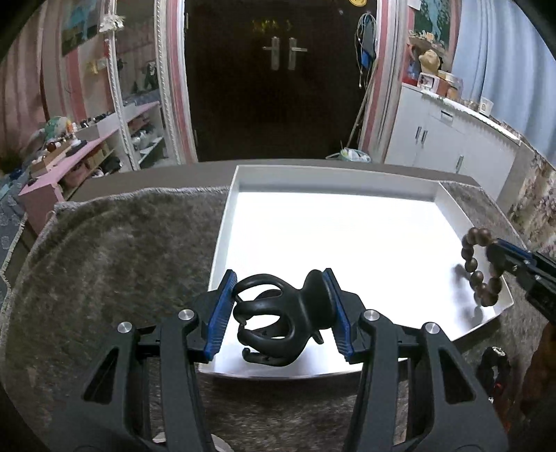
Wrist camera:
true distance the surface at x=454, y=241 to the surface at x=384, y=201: 128 mm
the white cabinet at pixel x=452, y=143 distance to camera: 819 mm
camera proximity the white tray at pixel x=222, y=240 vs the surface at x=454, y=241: the white tray at pixel x=222, y=240
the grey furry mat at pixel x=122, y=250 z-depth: 202 mm
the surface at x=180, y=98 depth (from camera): 1224 mm
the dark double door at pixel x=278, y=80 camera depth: 1359 mm
